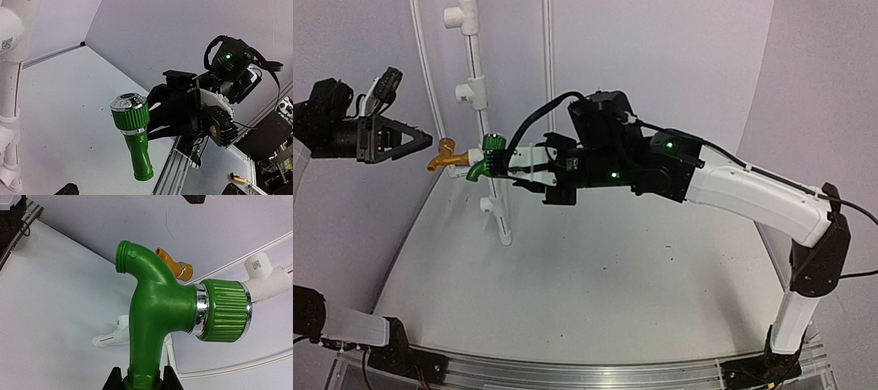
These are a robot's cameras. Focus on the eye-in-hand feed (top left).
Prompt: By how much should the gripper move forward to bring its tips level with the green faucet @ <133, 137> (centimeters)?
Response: 8.6 centimeters from the fingertips.

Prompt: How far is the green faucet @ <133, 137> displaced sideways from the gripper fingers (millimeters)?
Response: Something like 20 millimeters to the left.

